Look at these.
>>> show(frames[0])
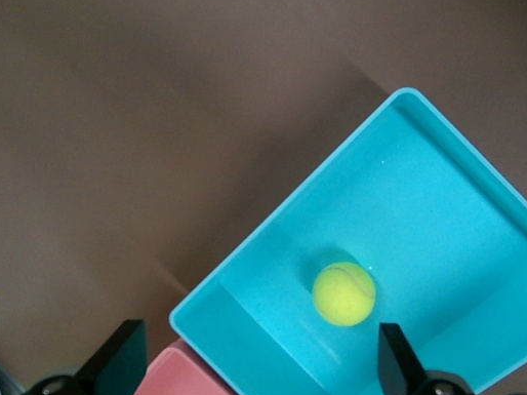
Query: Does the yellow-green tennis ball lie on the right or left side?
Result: right
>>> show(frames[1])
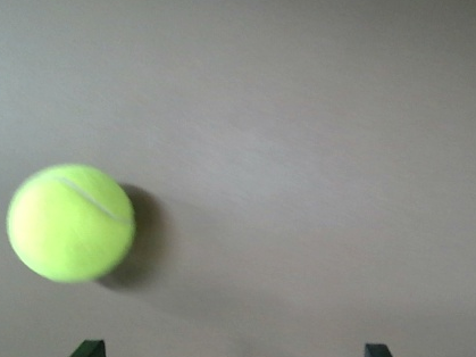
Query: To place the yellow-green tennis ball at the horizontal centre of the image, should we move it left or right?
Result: right
